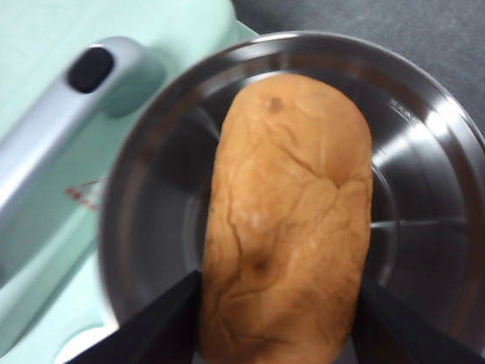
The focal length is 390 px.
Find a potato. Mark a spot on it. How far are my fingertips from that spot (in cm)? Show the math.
Where the fingertips would meet: at (275, 282), depth ≈ 12.3 cm
Potato: at (287, 226), depth ≈ 9.8 cm
Ahead = object depth − fingertip depth = 9.8 − 12.3 = -2.5 cm
Right of the fingertips ≈ 0.3 cm
Down from the fingertips ≈ -2.0 cm
Straight-line distance = √(ahead² + right² + down²) = √((-2.5)² + 0.3² + (-2.0)²) = 3.2 cm
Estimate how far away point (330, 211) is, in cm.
10.1
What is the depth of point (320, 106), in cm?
10.5
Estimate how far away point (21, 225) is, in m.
0.19
